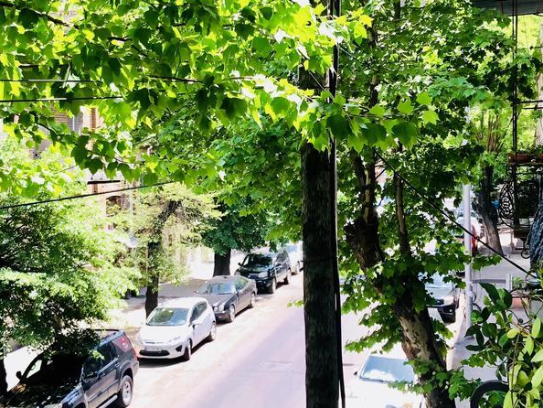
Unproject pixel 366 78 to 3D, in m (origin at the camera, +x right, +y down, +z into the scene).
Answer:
(1.23, -1.63, 10.07)

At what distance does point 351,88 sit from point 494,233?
344 cm

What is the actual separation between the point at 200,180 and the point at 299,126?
8.68 ft

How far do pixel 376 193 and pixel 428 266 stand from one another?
136cm

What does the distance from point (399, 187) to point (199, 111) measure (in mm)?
6874

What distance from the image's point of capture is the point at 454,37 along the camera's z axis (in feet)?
35.1

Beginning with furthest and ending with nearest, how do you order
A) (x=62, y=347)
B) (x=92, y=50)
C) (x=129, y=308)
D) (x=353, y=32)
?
(x=129, y=308) > (x=62, y=347) > (x=353, y=32) > (x=92, y=50)

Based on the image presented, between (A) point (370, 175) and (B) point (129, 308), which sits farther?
(B) point (129, 308)

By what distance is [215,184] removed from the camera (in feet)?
25.5

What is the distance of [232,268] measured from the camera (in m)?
34.3

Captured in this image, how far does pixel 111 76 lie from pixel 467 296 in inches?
604

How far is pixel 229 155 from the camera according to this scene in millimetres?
9766

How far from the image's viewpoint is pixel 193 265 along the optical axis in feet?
110

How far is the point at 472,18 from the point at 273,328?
1541 cm

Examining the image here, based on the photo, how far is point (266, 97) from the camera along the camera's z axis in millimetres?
4502

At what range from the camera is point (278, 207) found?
11.1 meters

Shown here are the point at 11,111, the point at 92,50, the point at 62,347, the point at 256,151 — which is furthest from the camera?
the point at 62,347

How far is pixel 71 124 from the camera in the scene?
25.5 m

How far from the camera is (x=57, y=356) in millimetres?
16789

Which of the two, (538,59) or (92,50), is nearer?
(92,50)

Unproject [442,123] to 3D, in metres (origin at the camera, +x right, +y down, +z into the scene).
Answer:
(2.31, -1.08, 10.49)

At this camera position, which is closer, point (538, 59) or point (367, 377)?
point (538, 59)

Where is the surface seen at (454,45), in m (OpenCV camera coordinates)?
(2.52, -2.19, 10.70)
